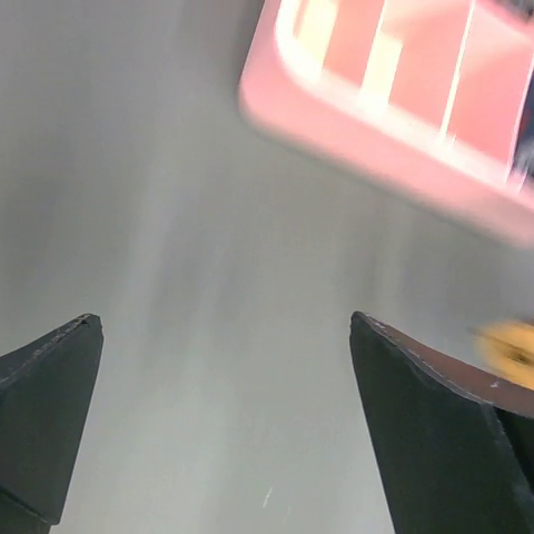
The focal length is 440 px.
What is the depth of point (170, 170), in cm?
27.9
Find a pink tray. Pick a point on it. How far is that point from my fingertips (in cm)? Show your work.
Where the fingertips would meet: at (224, 323), depth ≈ 14.9 cm
Pink tray: at (405, 89), depth ≈ 31.9 cm
Forward = object depth - fingertip depth = 31.9 - 14.9 = 17.0 cm
Right of the fingertips ≈ 13.5 cm
Down from the fingertips ≈ -15.1 cm
Straight-line distance = sqrt(forward^2 + right^2 + down^2) = sqrt(17.0^2 + 13.5^2 + (-15.1)^2) = 26.4 cm
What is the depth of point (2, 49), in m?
0.25
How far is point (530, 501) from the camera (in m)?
0.06
